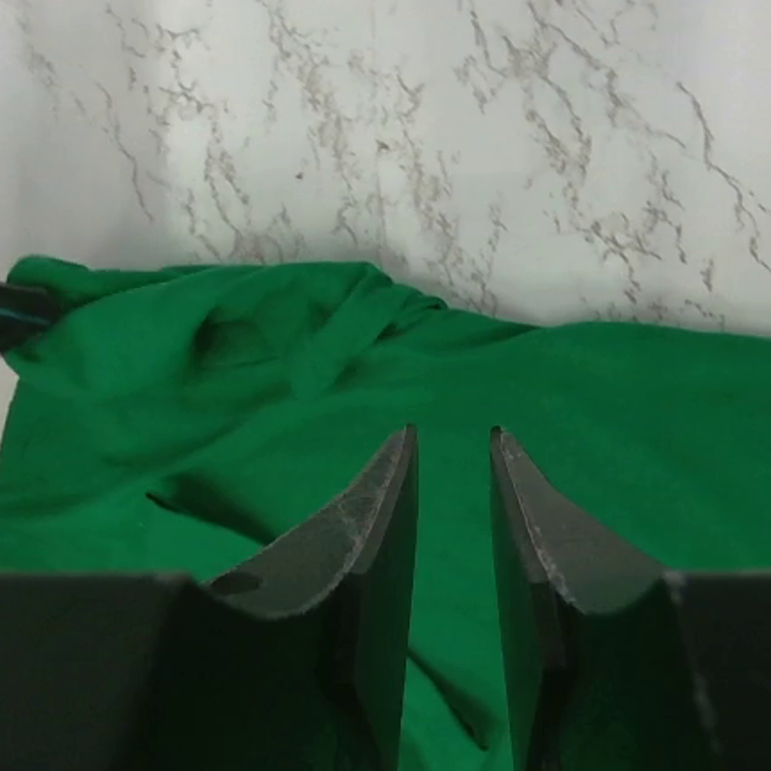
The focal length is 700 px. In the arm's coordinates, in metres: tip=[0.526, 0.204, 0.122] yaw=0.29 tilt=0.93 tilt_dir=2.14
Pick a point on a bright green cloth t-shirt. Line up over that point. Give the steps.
Bright green cloth t-shirt: at (199, 405)
Spot straight below the gripper: (550, 416)
Error right in the image ≈ -0.148 m
Error up in the image ≈ 0.001 m
Image right, in the arm's axes = (cos(yaw), sin(yaw)) = (cos(0.29), sin(0.29)) = (0.958, 0.286)
Image up, in the arm's axes = (-sin(yaw), cos(yaw)) = (-0.286, 0.958)
Move = error right × image right + error up × image up = -0.148 × (0.958, 0.286) + 0.001 × (-0.286, 0.958) = (-0.142, -0.041) m
New position = tip + move = (0.526, 0.204) + (-0.142, -0.041) = (0.384, 0.163) m
Length of the move = √((-0.142)² + (-0.041)²) = 0.148 m
Lined up to begin with (within 0.02 m)? 0.148 ≥ 0.02, so no
